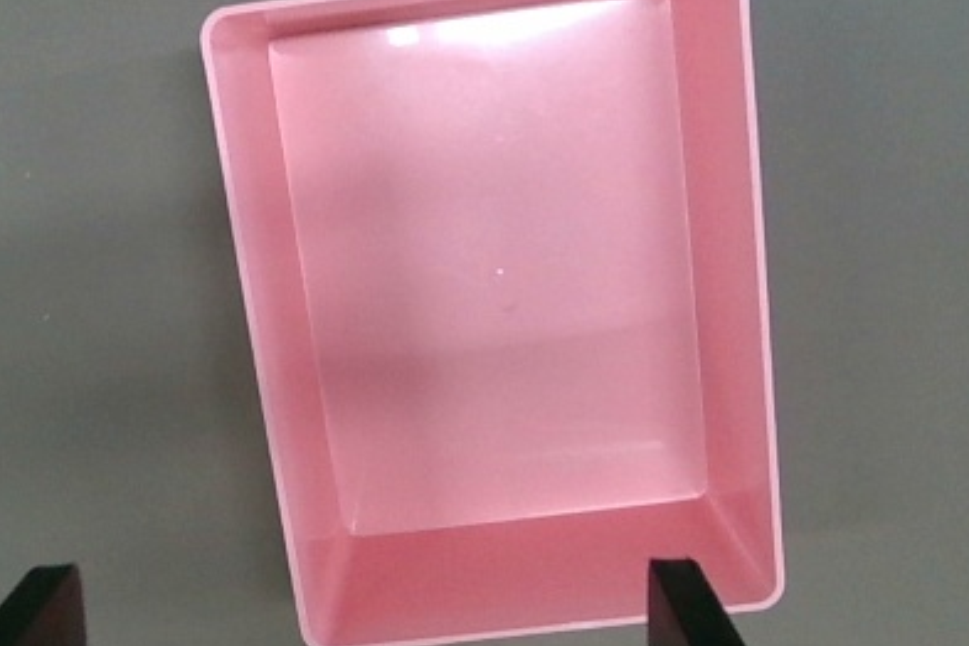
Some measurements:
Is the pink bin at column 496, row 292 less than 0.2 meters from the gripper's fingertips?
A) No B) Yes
A
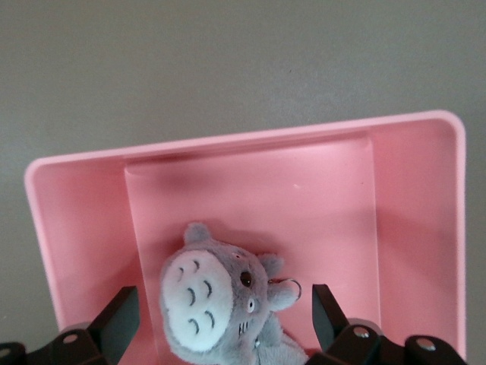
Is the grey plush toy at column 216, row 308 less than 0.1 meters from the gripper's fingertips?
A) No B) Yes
B
